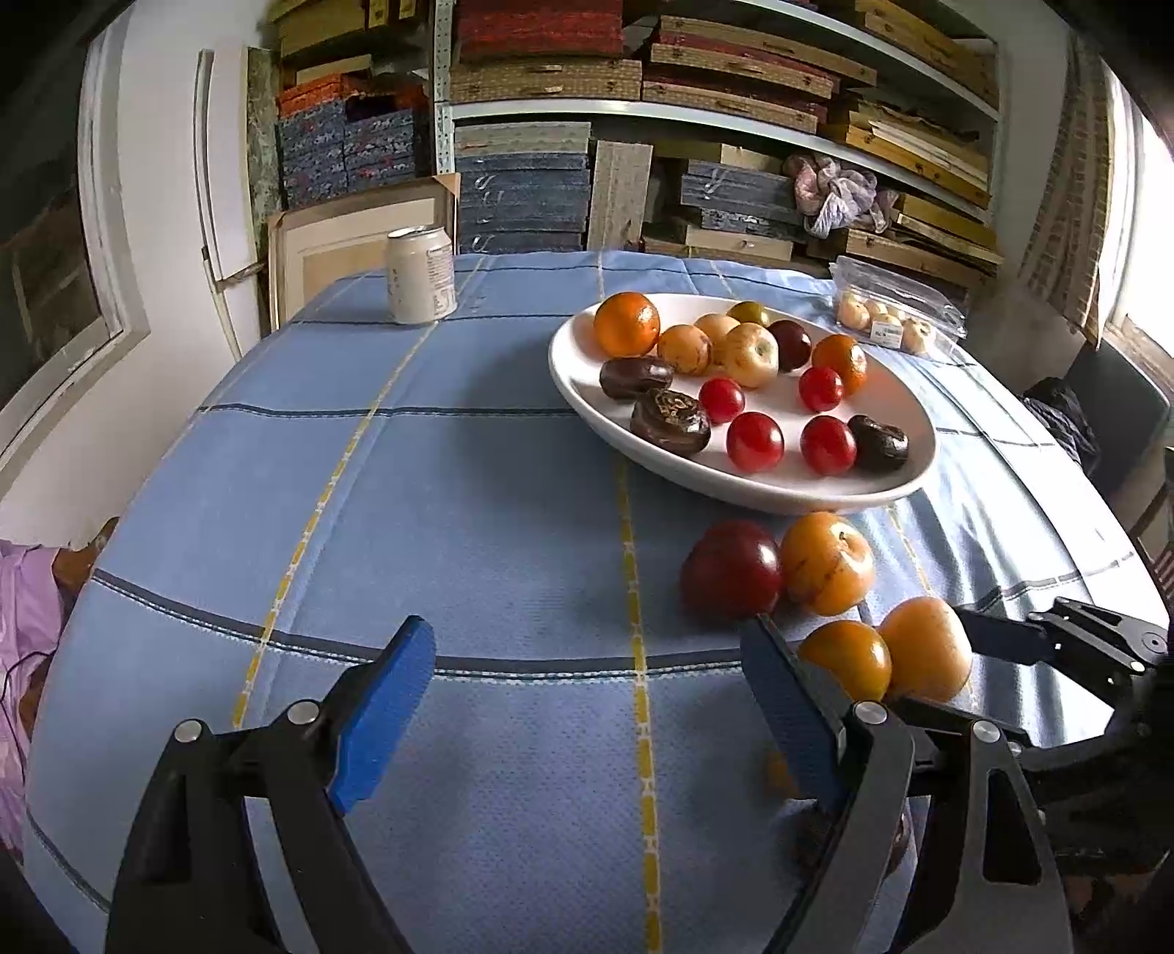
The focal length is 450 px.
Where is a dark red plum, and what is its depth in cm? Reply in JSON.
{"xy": [731, 569], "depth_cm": 15.3}
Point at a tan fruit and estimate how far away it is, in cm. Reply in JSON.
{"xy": [927, 646], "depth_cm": 12.3}
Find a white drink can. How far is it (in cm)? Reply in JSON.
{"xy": [420, 274], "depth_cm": 33.8}
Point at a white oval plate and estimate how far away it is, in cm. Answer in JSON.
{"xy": [588, 382], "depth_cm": 27.1}
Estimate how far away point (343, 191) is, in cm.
103.3
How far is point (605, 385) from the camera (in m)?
0.247
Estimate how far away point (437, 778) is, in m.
0.122
